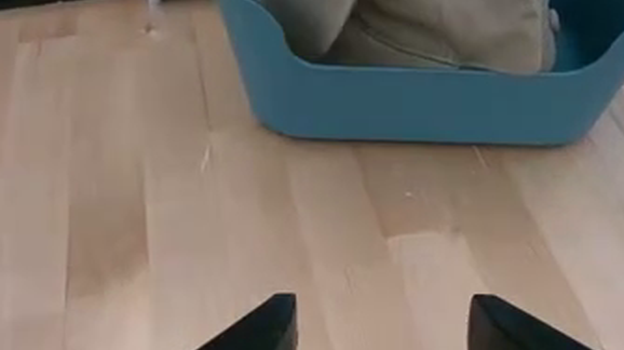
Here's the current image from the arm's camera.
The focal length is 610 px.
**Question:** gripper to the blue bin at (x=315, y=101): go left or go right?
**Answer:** Left

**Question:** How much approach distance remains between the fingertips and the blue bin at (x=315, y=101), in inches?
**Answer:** 10.9 inches

